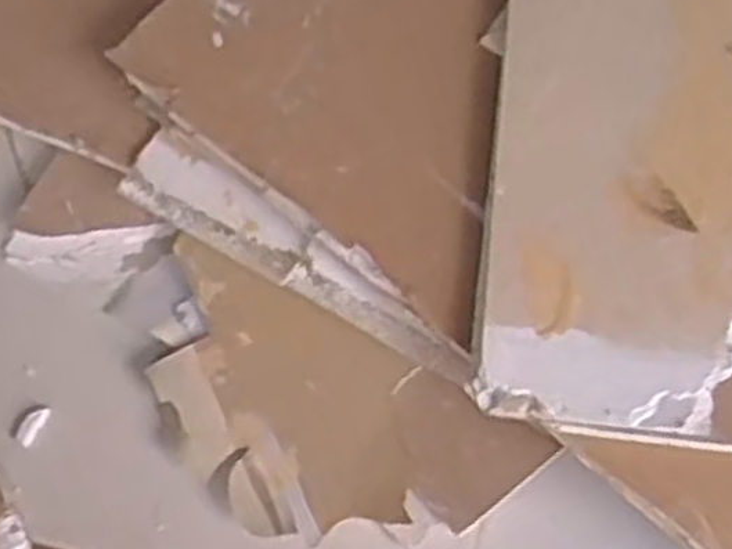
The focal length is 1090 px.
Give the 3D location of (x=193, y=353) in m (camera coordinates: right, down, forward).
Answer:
(-0.139, 0.065, 0.893)

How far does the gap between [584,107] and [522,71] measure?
0.059 m

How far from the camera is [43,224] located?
967 millimetres

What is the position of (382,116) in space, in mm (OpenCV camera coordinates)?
(15, -126, 888)

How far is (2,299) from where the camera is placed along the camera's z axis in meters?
0.956

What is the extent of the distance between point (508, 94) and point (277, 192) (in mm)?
197

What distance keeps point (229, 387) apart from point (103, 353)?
11.9 centimetres

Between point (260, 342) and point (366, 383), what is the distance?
0.094 m

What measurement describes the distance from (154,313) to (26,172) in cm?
19.2

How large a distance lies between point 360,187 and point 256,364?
6.59 inches

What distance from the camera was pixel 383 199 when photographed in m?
0.851

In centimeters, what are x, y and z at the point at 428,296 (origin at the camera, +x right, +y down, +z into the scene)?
(4.7, 1.7, 80.7)

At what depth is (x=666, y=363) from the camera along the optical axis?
0.757m

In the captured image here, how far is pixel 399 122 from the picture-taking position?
885 millimetres

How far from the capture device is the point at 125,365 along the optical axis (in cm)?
91.4

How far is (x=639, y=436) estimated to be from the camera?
2.433ft

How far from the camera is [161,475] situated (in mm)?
872

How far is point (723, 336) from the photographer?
0.769m
